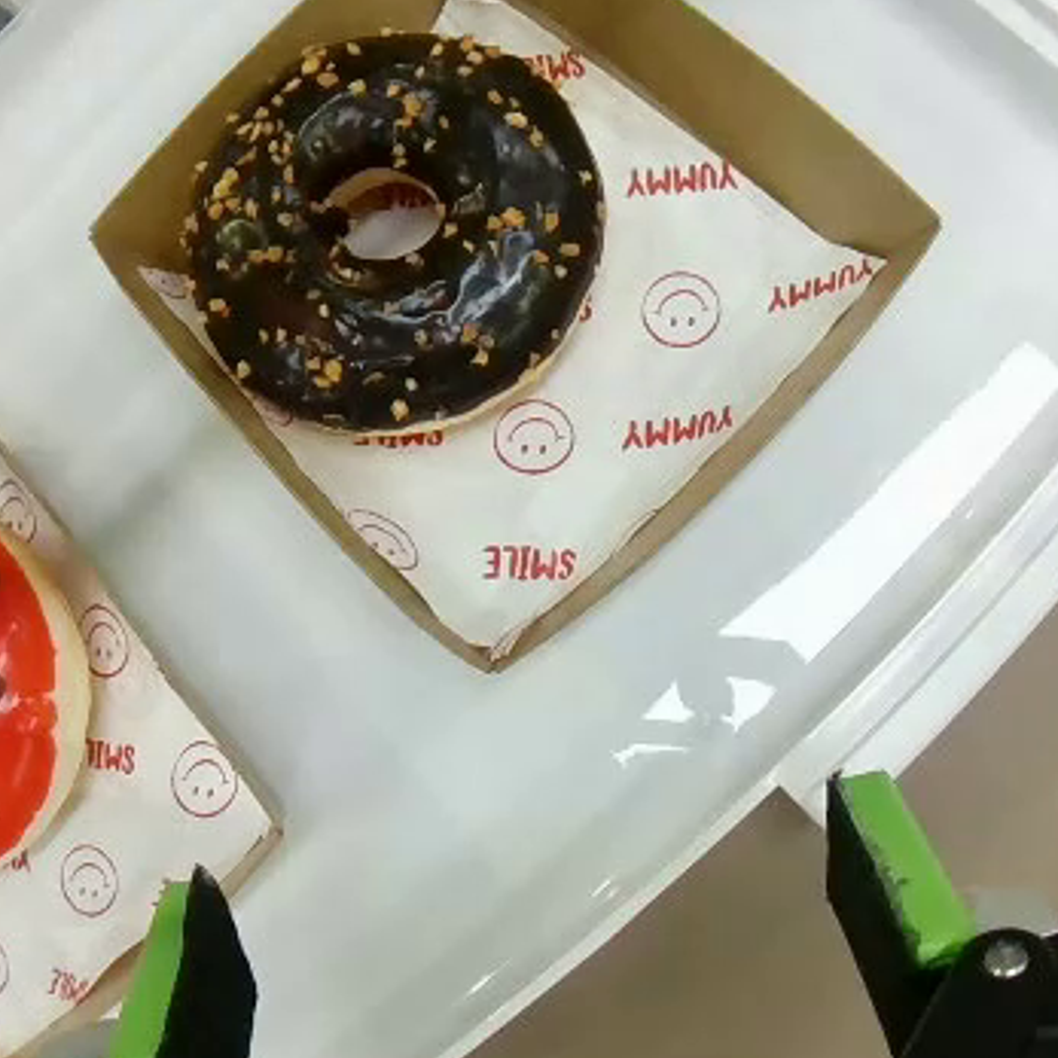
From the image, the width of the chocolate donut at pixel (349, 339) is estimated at 90mm.
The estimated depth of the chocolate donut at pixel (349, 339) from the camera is 224mm.
